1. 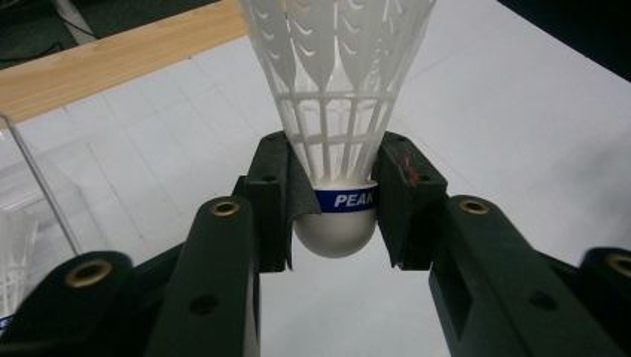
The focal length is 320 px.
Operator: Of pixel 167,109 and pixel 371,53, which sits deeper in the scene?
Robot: pixel 167,109
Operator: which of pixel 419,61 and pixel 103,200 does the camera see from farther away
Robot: pixel 419,61
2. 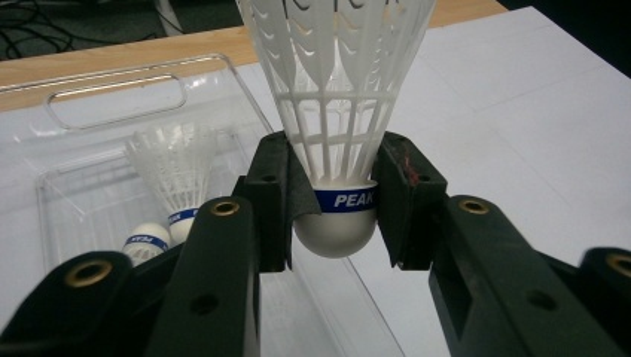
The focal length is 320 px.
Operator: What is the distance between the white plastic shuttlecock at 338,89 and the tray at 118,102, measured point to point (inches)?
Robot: about 11.6 inches
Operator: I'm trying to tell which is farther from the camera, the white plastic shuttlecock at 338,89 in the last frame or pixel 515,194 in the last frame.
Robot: pixel 515,194 in the last frame
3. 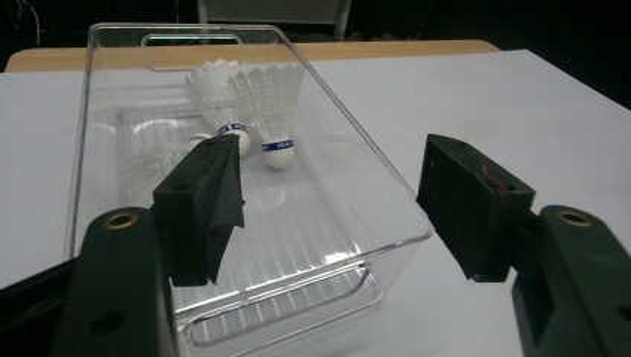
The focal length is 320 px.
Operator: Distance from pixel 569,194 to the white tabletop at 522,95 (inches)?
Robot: about 8.1 inches
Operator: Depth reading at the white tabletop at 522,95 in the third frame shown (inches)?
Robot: about 18.6 inches
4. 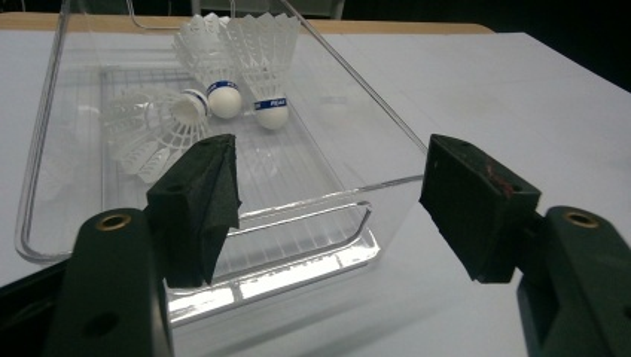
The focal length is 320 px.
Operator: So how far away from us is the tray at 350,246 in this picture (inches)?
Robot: about 6.4 inches
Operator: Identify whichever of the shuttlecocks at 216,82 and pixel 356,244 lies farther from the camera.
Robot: the shuttlecocks at 216,82
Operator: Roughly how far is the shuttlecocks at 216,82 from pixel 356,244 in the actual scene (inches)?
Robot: about 6.7 inches
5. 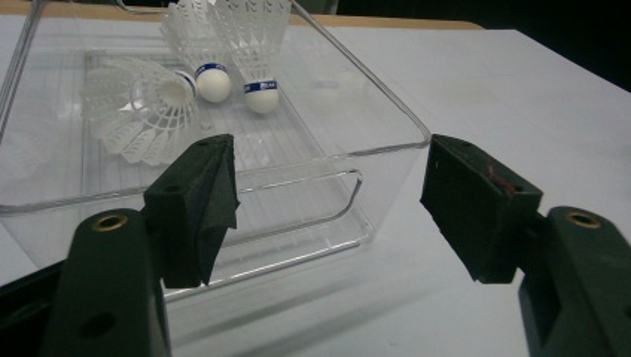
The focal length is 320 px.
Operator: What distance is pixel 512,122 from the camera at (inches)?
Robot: about 13.6 inches
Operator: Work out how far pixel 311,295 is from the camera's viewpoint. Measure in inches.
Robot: about 6.3 inches
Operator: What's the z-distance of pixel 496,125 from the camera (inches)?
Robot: about 13.1 inches
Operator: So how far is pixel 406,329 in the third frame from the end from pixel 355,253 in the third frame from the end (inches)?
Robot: about 2.3 inches
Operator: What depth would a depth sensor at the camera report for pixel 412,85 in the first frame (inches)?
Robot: about 13.4 inches
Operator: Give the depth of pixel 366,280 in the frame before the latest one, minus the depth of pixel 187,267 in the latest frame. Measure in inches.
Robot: 4.2 inches
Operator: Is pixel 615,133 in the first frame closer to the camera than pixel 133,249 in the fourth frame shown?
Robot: no
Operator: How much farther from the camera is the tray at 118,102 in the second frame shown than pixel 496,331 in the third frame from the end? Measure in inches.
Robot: 3.5 inches
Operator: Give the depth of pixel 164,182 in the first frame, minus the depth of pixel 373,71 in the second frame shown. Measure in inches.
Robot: 7.0 inches
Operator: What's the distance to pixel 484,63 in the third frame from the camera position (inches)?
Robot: about 21.3 inches
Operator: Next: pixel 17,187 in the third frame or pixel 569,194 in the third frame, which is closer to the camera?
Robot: pixel 17,187 in the third frame
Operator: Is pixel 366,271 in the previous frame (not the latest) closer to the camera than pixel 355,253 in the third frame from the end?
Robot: yes
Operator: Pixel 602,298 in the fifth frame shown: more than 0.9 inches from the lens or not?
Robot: yes
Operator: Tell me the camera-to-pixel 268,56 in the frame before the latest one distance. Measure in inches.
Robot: about 9.0 inches
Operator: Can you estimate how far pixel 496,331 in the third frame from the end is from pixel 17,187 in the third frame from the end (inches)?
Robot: about 13.4 inches
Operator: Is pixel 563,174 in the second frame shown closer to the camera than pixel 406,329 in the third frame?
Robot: no
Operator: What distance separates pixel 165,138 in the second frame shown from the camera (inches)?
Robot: about 8.2 inches
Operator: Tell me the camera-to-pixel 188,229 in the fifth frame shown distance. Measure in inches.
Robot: about 3.0 inches
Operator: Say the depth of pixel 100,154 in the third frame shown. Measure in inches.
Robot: about 7.7 inches
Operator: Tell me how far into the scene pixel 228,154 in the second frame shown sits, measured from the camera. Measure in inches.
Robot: about 11.1 inches
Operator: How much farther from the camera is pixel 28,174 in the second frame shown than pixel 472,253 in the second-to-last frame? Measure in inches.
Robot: 6.2 inches
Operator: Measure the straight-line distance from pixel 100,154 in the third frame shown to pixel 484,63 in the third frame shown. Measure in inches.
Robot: about 22.4 inches
